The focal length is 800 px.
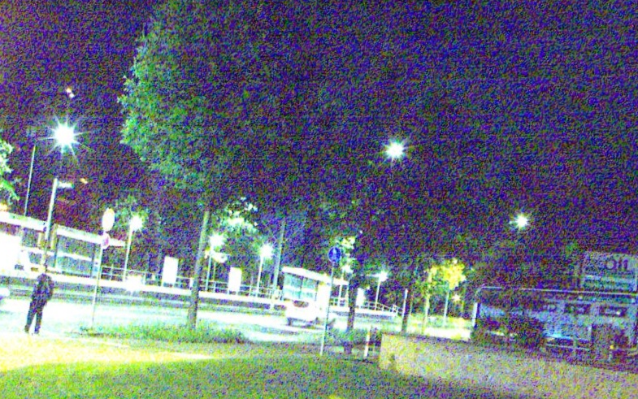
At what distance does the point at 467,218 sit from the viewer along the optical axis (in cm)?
4628

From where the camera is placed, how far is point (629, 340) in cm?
2937

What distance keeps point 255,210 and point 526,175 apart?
41.5 meters

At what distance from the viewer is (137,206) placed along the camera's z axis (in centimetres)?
7217

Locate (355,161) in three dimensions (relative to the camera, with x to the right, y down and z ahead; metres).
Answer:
(1.48, -1.61, 37.36)

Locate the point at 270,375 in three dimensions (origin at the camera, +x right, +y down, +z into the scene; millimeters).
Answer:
(-507, 1763, 8298)

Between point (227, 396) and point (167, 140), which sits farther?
point (167, 140)

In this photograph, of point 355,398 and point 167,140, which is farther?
point 167,140

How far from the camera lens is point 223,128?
81.3 feet

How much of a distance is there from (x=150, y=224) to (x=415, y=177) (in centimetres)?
4153

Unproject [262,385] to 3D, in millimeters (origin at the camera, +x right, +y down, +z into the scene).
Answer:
(-556, 1740, 7724)

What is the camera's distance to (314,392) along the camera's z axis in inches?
288

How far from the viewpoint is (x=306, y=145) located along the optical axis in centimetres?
2420

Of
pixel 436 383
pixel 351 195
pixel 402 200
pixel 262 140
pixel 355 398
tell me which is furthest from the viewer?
pixel 351 195

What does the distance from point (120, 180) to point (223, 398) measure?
217 feet

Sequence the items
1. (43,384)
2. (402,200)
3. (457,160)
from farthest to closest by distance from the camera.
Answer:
1. (457,160)
2. (402,200)
3. (43,384)

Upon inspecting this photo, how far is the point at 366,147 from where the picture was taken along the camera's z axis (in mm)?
38146

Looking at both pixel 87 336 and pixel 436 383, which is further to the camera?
pixel 87 336

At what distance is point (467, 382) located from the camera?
814cm

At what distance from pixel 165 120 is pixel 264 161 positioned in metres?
3.35

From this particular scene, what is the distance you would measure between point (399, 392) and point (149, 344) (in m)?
13.3

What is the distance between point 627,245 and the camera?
6298cm

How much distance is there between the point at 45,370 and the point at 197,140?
537 inches
